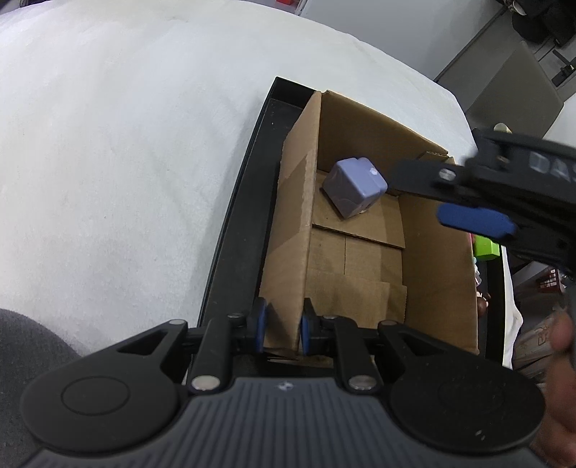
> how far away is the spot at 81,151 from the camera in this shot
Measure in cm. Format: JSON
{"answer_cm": 20}
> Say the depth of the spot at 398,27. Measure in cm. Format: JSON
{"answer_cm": 101}
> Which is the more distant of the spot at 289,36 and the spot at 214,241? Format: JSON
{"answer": "spot at 289,36"}
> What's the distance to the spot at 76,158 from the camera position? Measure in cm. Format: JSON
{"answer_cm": 19}
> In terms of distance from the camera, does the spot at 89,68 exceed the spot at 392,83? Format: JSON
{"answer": false}
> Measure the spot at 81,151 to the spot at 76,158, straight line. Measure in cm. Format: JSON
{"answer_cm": 1}
